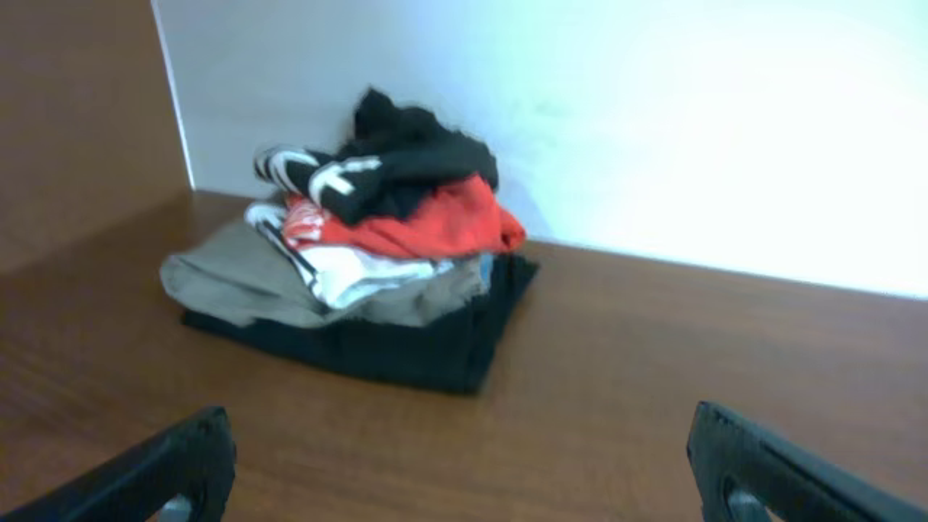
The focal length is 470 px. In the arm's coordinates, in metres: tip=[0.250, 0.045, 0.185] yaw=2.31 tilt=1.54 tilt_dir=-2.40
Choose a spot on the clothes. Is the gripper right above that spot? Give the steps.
Clothes: at (413, 145)
Going straight down, the gripper lands: below the picture
Offset right in the picture ≈ -0.050 m
Offset up in the picture ≈ 0.401 m
Picture right, in the arm's axes = (cos(yaw), sin(yaw)) = (cos(2.31), sin(2.31)) = (-0.674, 0.739)
Picture up, in the arm's axes = (-sin(yaw), cos(yaw)) = (-0.739, -0.674)
Move = offset right × picture right + offset up × picture up = -0.050 × (-0.674, 0.739) + 0.401 × (-0.739, -0.674) = (-0.263, -0.307) m
Target = tip + move = (0.250, 0.045) + (-0.263, -0.307) = (-0.013, -0.262) m
Distance to move = √((-0.263)² + (-0.307)²) = 0.404 m
Lined up (within 0.02 m)? 0.404 ≥ 0.02, so no
